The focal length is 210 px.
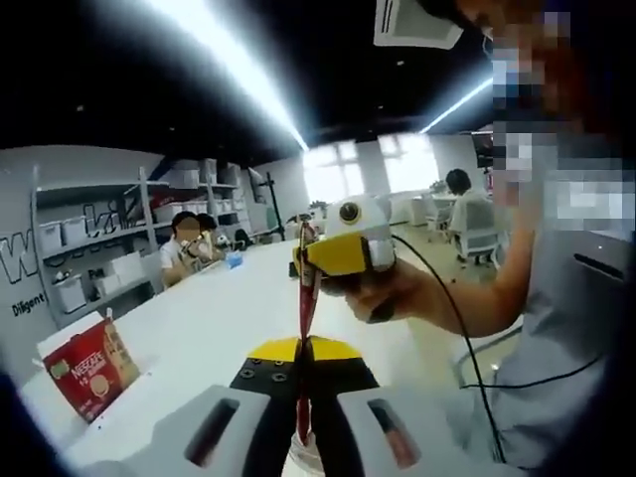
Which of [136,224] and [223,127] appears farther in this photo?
[223,127]

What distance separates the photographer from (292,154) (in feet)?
15.658

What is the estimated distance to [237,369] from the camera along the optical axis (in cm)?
36.3

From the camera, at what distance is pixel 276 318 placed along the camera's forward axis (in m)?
0.566

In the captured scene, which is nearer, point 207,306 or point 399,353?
point 399,353

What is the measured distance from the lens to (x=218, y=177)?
393.5cm

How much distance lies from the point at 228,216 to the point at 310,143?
8.247 feet

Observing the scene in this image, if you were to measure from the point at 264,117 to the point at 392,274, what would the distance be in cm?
359.7

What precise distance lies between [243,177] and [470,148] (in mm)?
5846

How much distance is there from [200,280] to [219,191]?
308.9 cm

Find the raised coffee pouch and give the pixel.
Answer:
(304, 298)

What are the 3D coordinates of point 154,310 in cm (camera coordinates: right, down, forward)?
(-74.4, 32.9, 74.3)

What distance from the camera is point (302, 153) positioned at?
15.549ft

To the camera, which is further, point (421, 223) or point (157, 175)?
point (421, 223)

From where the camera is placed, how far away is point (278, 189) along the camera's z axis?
491.2cm

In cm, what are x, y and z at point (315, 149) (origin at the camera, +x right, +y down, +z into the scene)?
(7.3, -217.0, 467.5)

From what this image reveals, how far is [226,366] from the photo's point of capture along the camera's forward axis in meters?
0.373

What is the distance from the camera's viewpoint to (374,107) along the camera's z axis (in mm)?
3248
